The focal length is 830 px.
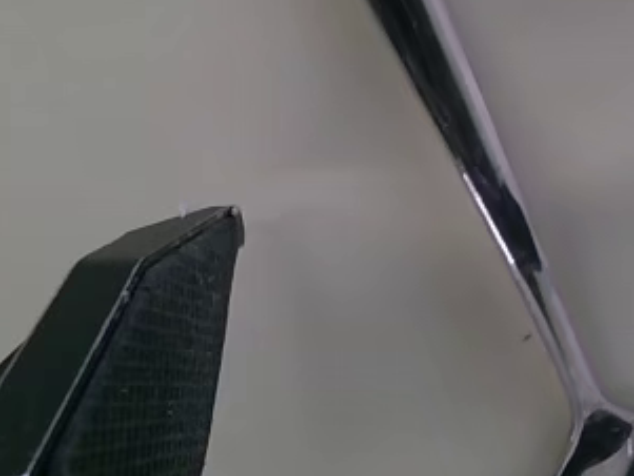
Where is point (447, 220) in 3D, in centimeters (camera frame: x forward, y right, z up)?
(12.1, 1.9, 0.3)

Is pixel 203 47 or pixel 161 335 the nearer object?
pixel 161 335

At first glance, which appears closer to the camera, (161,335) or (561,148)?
(161,335)

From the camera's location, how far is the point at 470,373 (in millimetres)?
126

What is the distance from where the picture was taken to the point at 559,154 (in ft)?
0.396

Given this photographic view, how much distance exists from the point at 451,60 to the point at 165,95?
40 mm

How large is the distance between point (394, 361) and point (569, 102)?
4.7 cm

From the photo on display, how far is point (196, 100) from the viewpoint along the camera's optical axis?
0.380ft

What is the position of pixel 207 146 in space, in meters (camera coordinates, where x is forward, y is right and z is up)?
(0.117, -0.015, 0.013)

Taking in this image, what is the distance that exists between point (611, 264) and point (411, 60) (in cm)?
4.4

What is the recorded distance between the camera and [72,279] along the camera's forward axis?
7.7 cm

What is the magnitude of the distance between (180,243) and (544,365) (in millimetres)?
67

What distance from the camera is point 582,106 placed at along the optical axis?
120 millimetres

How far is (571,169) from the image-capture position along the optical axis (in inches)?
4.78

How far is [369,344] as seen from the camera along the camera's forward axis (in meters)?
0.124

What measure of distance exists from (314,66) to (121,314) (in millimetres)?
55

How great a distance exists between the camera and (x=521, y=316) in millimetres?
125

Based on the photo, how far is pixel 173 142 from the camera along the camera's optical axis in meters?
0.117

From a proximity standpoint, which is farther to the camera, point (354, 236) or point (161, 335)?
point (354, 236)

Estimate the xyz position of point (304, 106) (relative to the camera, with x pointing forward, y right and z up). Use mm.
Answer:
(117, -2, 19)

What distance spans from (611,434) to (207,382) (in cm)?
6.9
